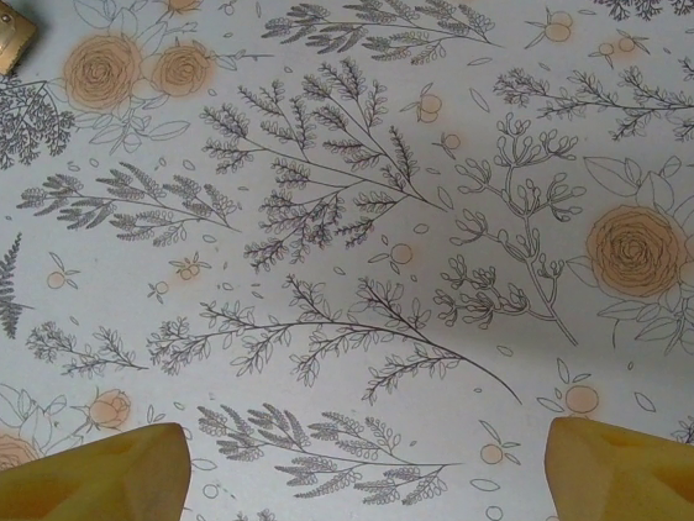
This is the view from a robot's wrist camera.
Along the viewing direction, how far away is the spot at pixel (385, 90)? Reply in plain English.
The spot at pixel (385, 90) sits about 22.0cm away.
Is the spot at pixel (437, 498) at a shallower depth than the spot at pixel (148, 194)?
Yes
How far away does the spot at pixel (304, 347) sit from the point where this was shot? Reply in plain English.
About 20.8cm from the camera.
Estimate the true distance between the spot at pixel (148, 194) and the spot at pixel (459, 96). Reply in plain English.
I get 15.0cm.
From the spot at pixel (531, 106), how far is the spot at pixel (304, 347)? Reply in plain English.
~14.5cm
